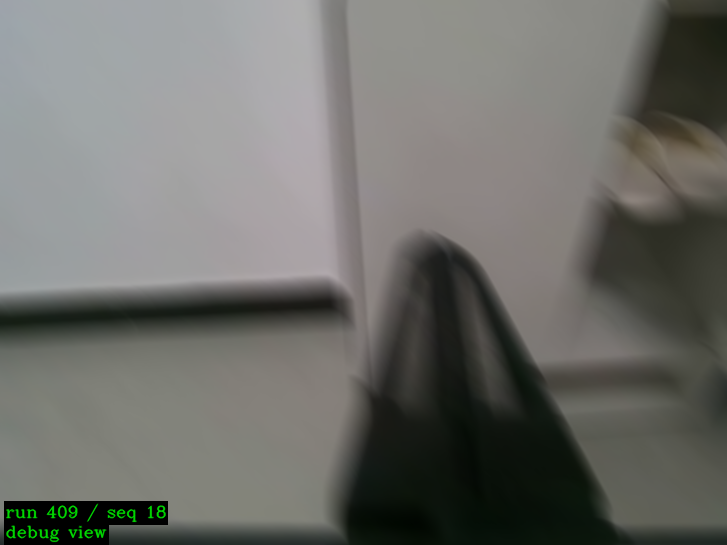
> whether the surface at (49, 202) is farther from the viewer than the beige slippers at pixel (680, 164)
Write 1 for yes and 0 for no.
1
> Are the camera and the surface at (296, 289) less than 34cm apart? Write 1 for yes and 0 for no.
0
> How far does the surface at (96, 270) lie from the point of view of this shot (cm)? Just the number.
79.9
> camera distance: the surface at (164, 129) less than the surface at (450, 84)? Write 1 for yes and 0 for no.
0
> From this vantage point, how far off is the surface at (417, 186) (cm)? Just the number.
41.6
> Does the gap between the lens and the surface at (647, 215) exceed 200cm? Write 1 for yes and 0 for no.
0
